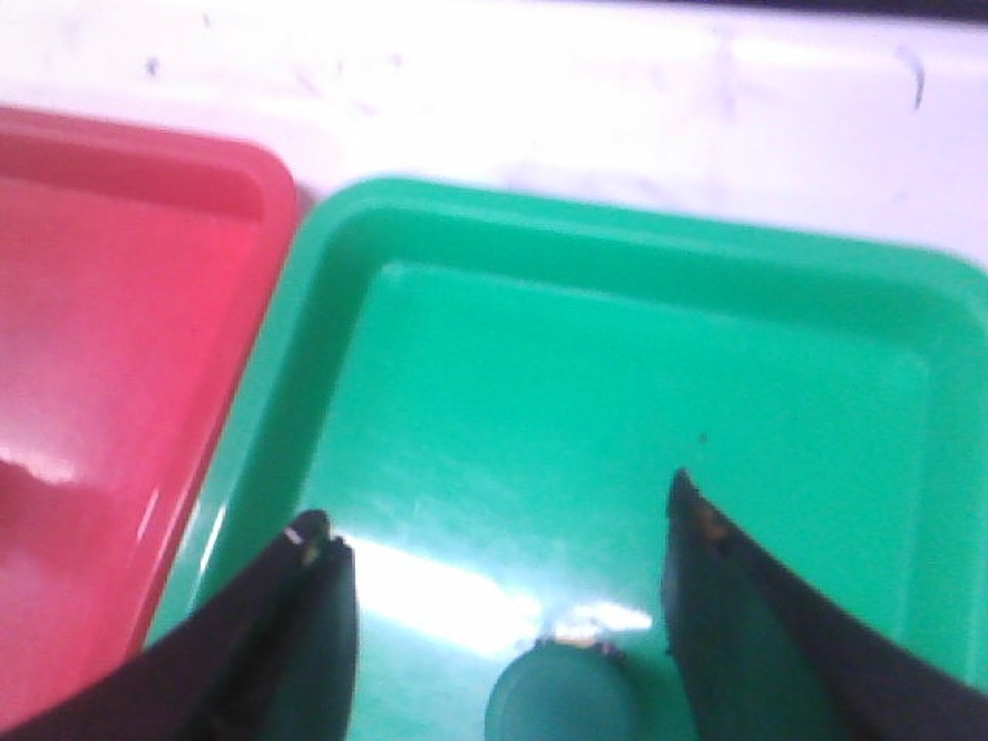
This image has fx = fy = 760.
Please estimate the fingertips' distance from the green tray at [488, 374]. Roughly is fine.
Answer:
around 180 mm
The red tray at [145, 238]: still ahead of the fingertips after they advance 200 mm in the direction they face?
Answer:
yes
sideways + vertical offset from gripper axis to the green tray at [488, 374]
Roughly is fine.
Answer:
left: 5 mm, down: 41 mm
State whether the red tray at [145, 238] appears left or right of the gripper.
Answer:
left
